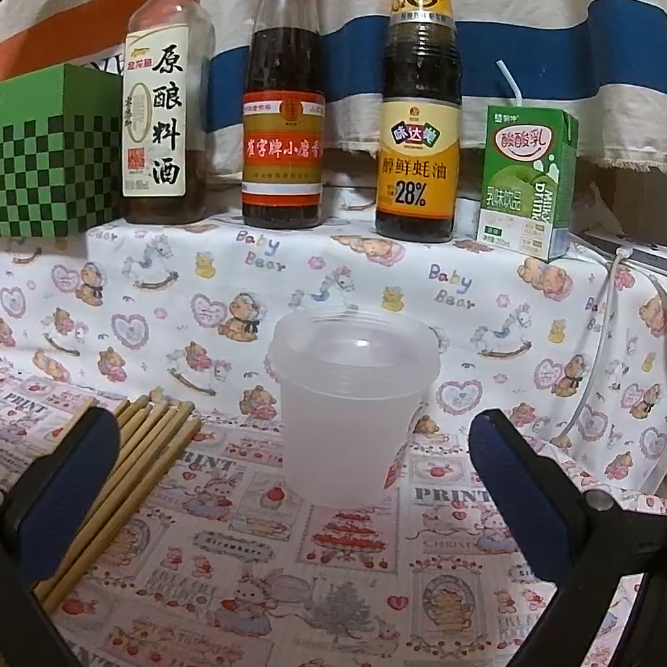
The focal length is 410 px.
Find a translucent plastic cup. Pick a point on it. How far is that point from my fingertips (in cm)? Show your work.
Where the fingertips would meet: pixel (299, 404), depth: about 12.9 cm
Translucent plastic cup: pixel (353, 410), depth: about 19.4 cm
Ahead = object depth - fingertip depth = 19.4 - 12.9 = 6.5 cm
Right of the fingertips: about 2.7 cm
Down from the fingertips: about 2.1 cm
Total distance = sqrt(ahead^2 + right^2 + down^2) = sqrt(6.5^2 + 2.7^2 + 2.1^2) = 7.3 cm
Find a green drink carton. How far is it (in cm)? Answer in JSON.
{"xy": [528, 180], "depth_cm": 25.1}
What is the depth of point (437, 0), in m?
0.225
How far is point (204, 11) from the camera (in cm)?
28.1
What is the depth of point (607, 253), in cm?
25.9
